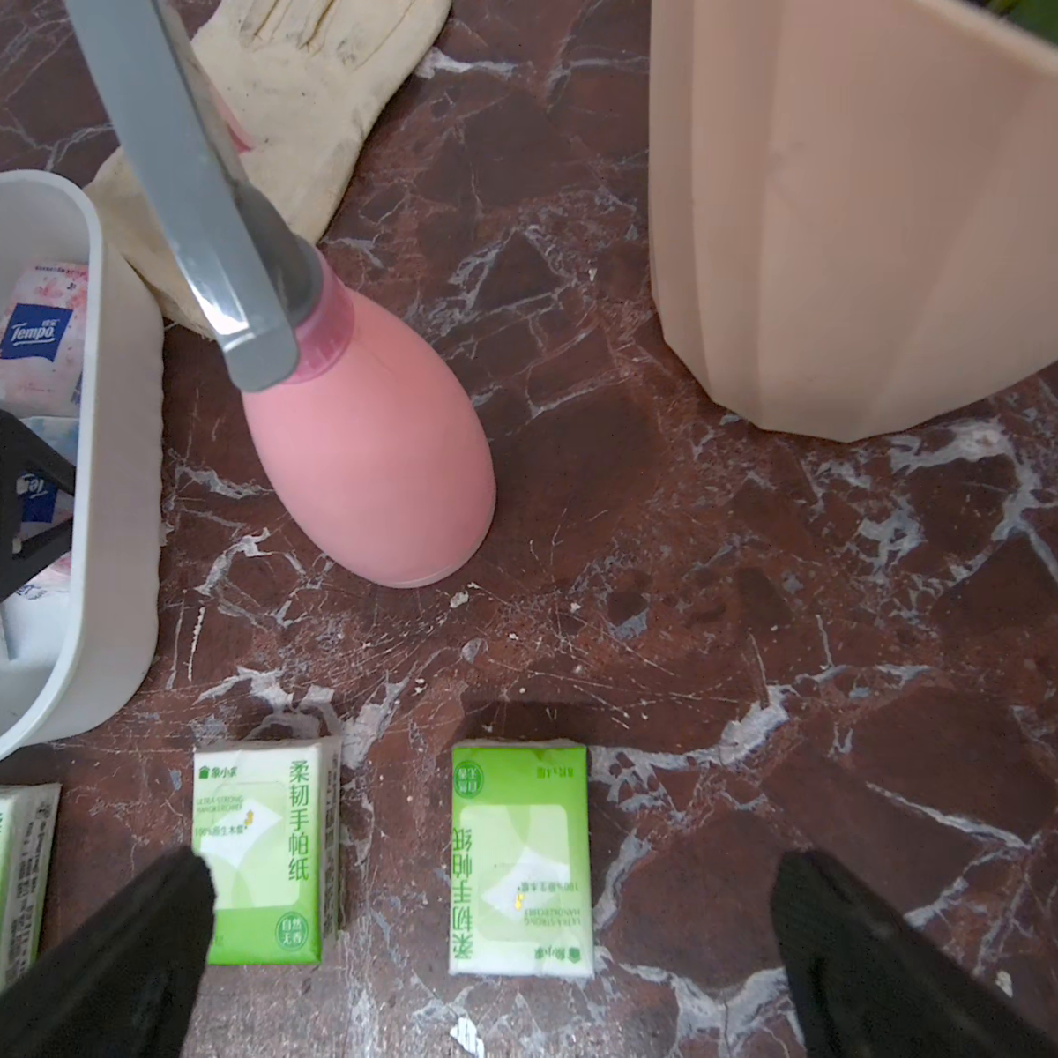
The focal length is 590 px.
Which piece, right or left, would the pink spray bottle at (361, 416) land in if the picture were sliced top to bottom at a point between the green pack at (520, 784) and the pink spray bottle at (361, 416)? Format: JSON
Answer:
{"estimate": "left"}
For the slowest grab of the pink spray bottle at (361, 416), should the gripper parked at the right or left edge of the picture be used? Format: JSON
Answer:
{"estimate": "right"}
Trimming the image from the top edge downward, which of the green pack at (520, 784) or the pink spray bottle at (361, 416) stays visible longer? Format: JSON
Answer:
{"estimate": "the green pack"}
